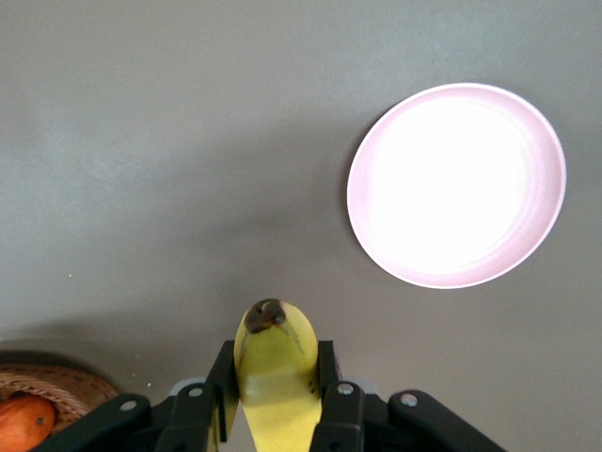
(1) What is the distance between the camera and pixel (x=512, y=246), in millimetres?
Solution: 359mm
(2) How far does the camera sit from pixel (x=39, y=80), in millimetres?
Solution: 380mm
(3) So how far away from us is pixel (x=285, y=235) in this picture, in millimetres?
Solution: 400mm
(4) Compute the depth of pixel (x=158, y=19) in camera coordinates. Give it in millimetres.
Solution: 346mm
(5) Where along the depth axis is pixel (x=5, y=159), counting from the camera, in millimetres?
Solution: 413mm
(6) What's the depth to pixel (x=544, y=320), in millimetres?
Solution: 394mm
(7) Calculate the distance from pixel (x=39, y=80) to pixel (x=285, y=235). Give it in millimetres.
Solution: 306mm
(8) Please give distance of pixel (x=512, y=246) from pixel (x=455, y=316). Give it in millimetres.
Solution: 101mm
